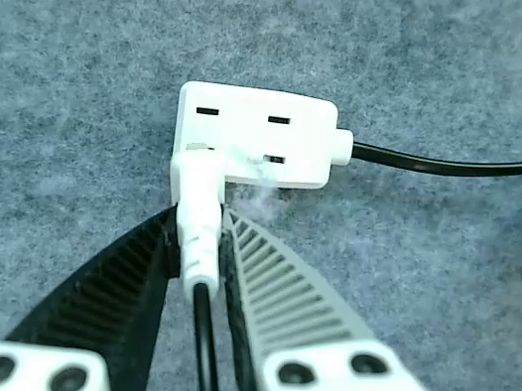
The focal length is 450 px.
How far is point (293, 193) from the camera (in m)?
0.158
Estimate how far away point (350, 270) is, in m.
0.162
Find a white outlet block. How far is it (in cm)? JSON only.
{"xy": [278, 139], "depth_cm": 14.0}
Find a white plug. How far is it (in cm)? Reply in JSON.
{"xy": [196, 169], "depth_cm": 12.4}
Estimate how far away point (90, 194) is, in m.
0.152
